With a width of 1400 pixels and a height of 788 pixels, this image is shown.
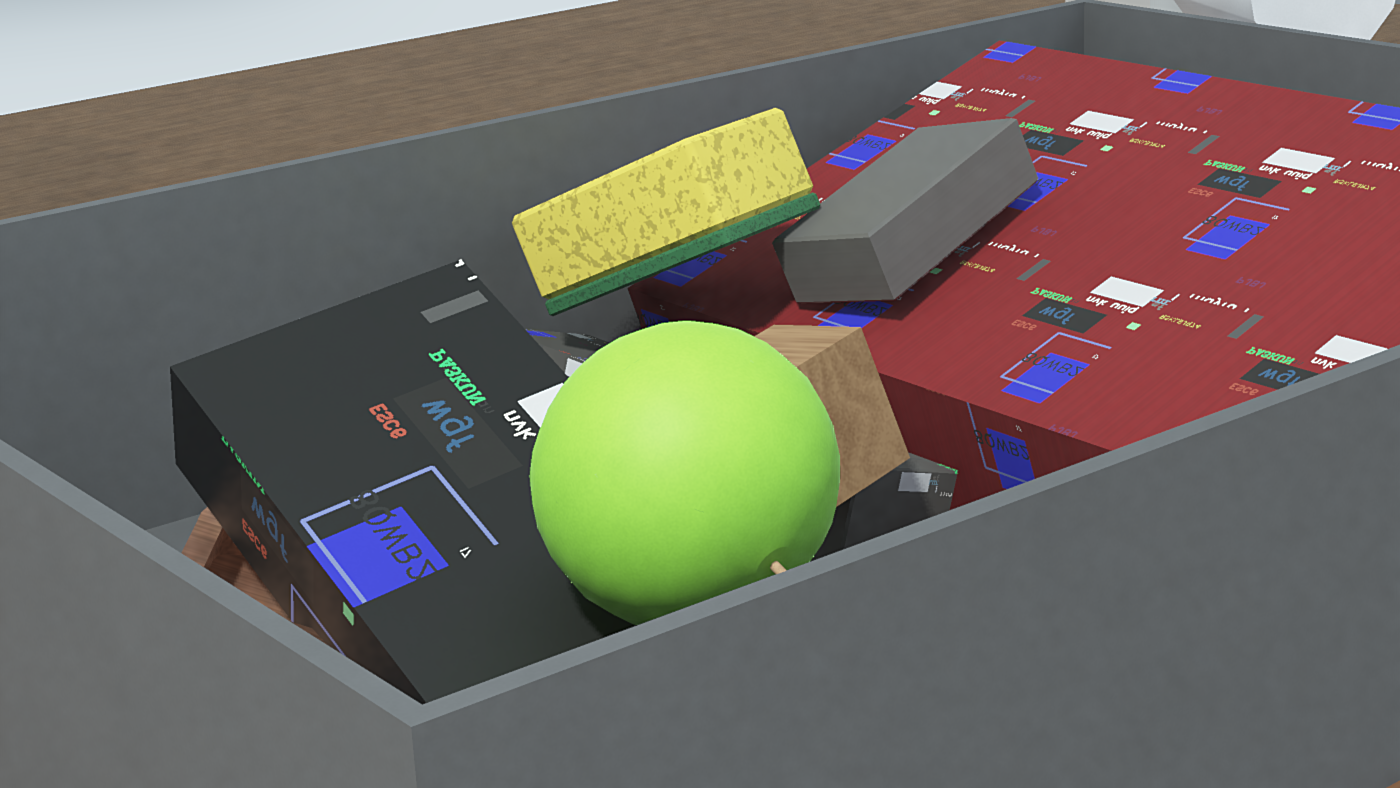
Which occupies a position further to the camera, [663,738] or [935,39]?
[935,39]

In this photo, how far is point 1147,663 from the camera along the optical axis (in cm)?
53.6

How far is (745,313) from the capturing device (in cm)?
82.7

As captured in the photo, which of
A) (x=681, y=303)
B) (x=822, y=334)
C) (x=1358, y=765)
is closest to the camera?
(x=1358, y=765)

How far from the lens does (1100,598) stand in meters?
0.520

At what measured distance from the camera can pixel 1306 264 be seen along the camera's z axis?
2.446 feet

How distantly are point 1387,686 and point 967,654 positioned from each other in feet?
0.528

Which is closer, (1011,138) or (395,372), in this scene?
(395,372)

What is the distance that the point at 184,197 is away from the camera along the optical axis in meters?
0.793

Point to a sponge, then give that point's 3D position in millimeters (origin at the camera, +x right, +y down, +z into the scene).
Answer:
(665,210), at (-12, -61, 782)

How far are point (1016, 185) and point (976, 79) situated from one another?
12.5 cm

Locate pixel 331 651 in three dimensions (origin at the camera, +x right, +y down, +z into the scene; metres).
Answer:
(-0.069, 0.048, 0.440)

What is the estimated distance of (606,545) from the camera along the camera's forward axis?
0.542m

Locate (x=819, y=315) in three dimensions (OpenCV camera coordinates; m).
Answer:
(0.041, -0.027, 0.810)

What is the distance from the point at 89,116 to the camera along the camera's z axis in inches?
206.13

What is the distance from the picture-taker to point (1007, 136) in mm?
818

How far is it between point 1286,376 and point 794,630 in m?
0.285

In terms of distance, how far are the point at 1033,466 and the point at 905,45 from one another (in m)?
0.308
